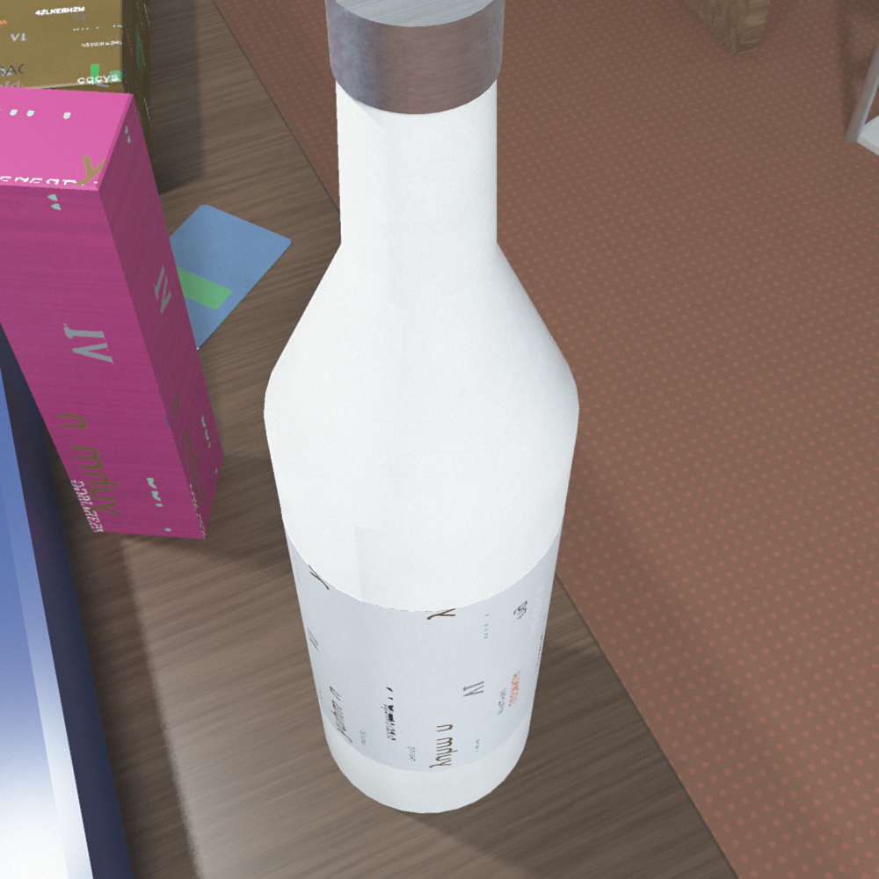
Input: Please tell me whether pixel 633,297 or the bottle at pixel 421,423 is farther from the camera.
Output: Pixel 633,297.
Input: The bottle at pixel 421,423 from the box at pixel 103,312, distance?
Output: Approx. 162 mm.
Input: What's the z-distance of the box at pixel 103,312 from the camera?
Output: Approx. 372 mm.
Input: How far do you reckon pixel 405,683 is from pixel 348,744?
Output: Approx. 71 mm.
Input: So how far away from us is pixel 245,519 in this picture?
Output: Approx. 488 mm.
Input: distance camera pixel 808,337
Output: Approx. 1525 mm.
Input: is the camera less than 200 mm away from pixel 348,744
Output: No.
Input: Looking at this photo, would you say pixel 507,736 is nearer to the camera than pixel 405,683?
Output: No.
